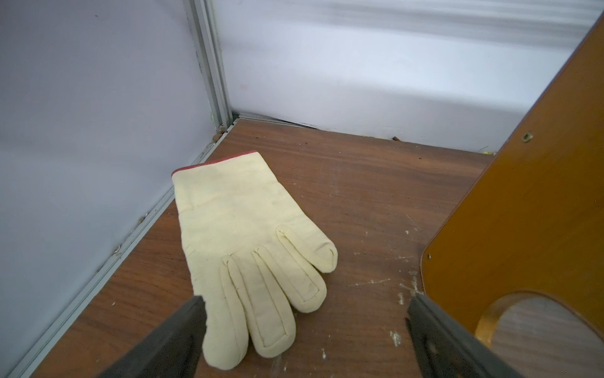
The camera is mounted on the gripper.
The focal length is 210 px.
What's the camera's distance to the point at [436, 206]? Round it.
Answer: ~30 cm.
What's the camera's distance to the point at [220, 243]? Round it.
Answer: ~22 cm.
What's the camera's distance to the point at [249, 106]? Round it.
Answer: ~45 cm.
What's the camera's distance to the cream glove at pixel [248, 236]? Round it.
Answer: ~23 cm.
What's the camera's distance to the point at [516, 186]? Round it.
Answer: ~13 cm.
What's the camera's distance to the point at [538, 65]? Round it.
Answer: ~33 cm.
